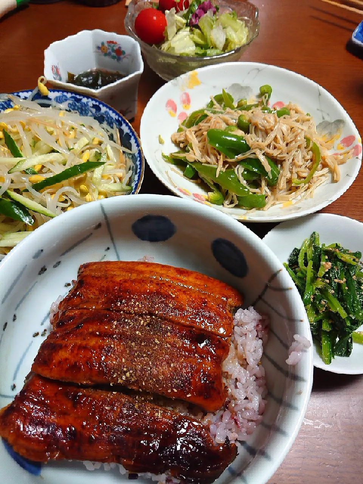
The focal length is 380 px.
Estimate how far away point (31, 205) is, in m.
0.267
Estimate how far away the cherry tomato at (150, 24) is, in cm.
39.7
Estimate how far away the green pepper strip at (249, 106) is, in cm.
37.7
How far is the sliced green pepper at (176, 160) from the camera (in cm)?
34.6
